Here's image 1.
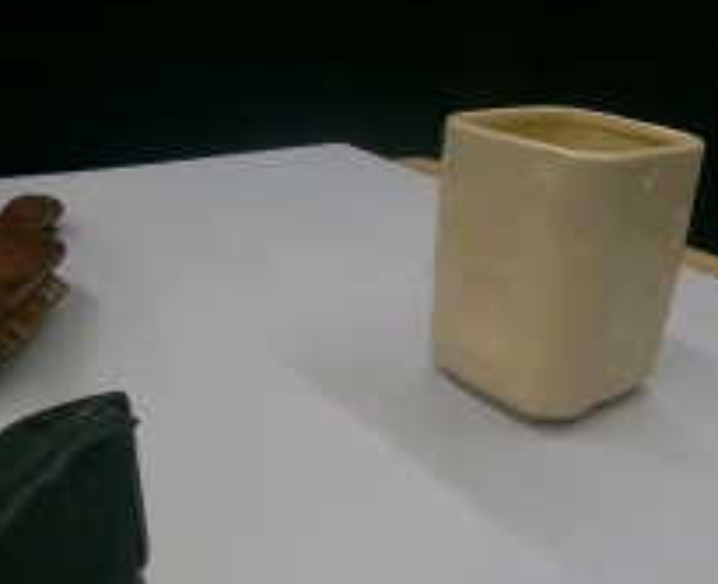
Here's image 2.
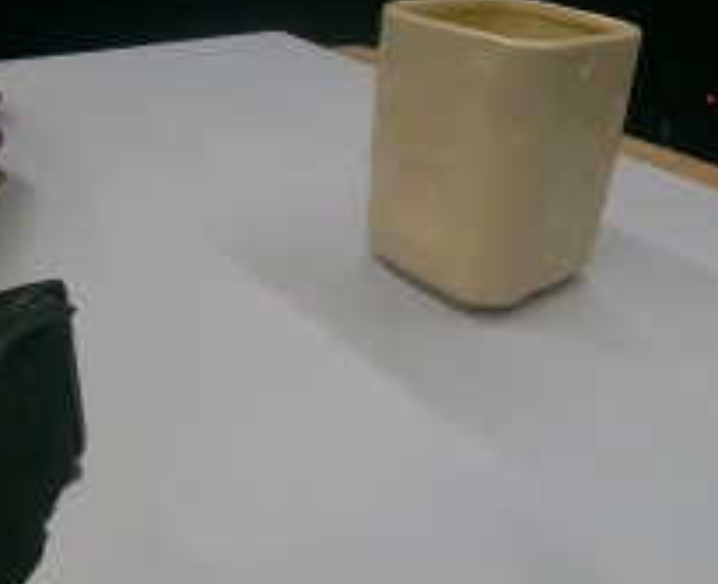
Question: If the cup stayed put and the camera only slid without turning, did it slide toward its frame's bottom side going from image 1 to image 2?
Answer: Yes.

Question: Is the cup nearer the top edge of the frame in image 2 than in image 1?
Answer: Yes.

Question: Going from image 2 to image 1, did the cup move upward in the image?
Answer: No.

